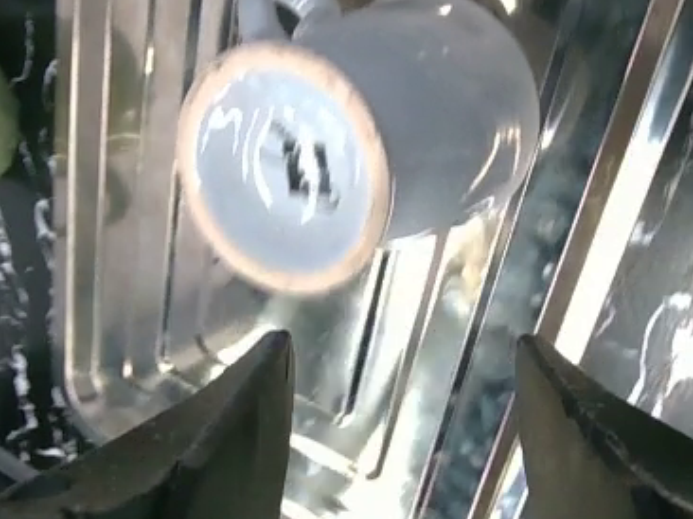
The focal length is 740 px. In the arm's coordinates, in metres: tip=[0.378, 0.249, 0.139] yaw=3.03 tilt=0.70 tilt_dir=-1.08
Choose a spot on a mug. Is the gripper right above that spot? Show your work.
Mug: pixel (356, 133)
Going straight down, the gripper lands at: (567, 204)
Gap right in the image ≈ -0.027 m
Gap up in the image ≈ 0.036 m
Image right, in the arm's axes = (cos(yaw), sin(yaw)) = (cos(3.03), sin(3.03)) = (-0.994, 0.111)
Image up, in the arm's axes = (-sin(yaw), cos(yaw)) = (-0.111, -0.994)
Move = gap right · image right + gap up · image up = -0.027 · (-0.994, 0.111) + 0.036 · (-0.111, -0.994) = (0.023, -0.039) m
Goal = tip + move = (0.378, 0.249) + (0.023, -0.039) = (0.401, 0.210) m
Length of the move = √(0.023² + (-0.039)²) = 0.045 m
Lined up (within 0.02 m)? 0.045 ≥ 0.02, so no
